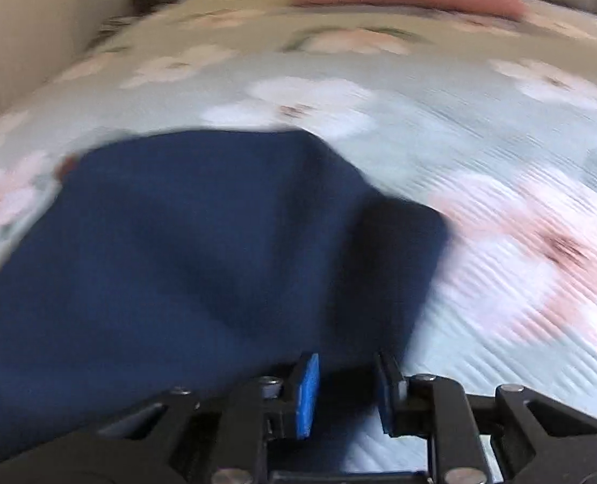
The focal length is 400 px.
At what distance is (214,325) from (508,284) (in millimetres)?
187

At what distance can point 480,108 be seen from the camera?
0.414 m

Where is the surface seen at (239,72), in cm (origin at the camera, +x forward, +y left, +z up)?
(55.0, 9.3, 25.1)

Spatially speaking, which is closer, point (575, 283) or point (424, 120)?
point (575, 283)

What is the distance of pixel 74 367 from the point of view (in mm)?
131

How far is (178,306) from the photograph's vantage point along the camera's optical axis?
0.151m

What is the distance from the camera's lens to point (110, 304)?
14.7cm

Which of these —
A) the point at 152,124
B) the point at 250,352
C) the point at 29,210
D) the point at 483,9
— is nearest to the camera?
the point at 250,352

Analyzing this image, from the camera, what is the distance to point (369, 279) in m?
0.159

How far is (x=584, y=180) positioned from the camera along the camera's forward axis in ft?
1.001

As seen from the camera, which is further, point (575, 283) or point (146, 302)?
point (575, 283)

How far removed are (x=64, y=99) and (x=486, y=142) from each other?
2.276 ft

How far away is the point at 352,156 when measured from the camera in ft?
1.157

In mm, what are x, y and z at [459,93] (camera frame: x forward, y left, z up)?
(443, -194, 189)

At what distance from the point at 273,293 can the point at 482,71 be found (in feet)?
1.716

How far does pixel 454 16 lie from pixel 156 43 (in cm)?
67.9

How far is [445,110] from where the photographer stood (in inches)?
16.13
